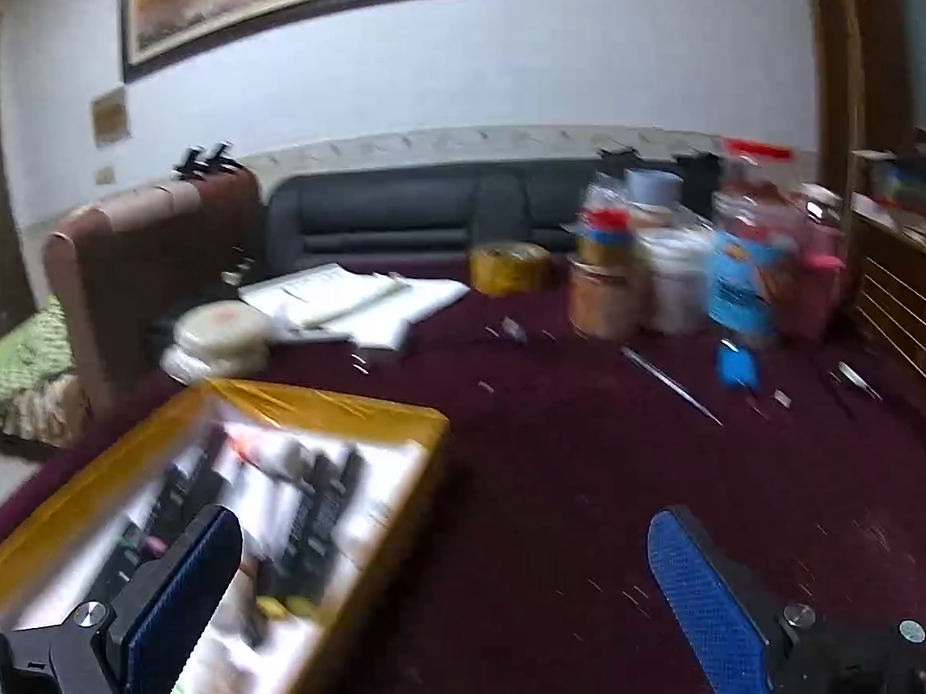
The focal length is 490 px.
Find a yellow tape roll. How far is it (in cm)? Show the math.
Position in the image: (508, 266)
Edge pixels: (469, 271), (549, 267)
Size in pixels = √((549 - 469)² + (271 - 267)²) = 80 px
Physical size ≈ 11.0 cm
Distance from the camera = focal length · physical size / size in pixels = 490 · 11.0 / 80 = 67.4 cm
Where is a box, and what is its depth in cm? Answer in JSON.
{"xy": [359, 416], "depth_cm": 34.8}
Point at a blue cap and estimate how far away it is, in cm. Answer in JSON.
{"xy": [736, 365], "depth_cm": 40.6}
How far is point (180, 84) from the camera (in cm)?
168.3
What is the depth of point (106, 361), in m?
1.199
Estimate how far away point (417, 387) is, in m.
0.439
